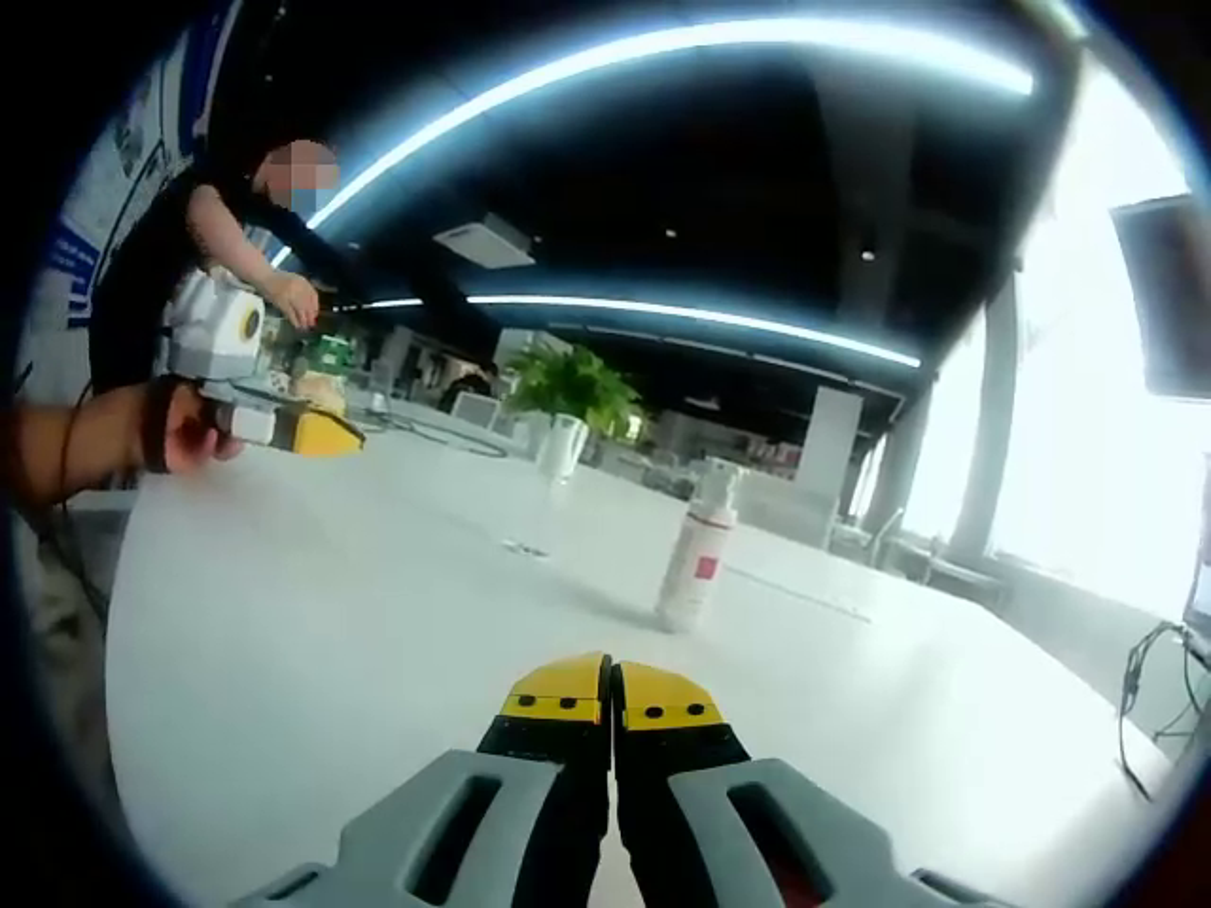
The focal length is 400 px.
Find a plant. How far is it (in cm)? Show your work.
Location: (570, 383)
Endpoints: (514, 370), (633, 401)
Apparent span = √((633 − 514)² + (401 − 370)²) = 123 px
Real span ≈ 30.6 cm
Depth = focal length × real span / apparent span = 400 × 30.6 / 123 = 99.5 cm
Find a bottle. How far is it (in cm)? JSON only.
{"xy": [695, 562], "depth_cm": 25.7}
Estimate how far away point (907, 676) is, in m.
0.25
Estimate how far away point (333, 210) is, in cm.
294.4
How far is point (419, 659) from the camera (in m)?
0.14
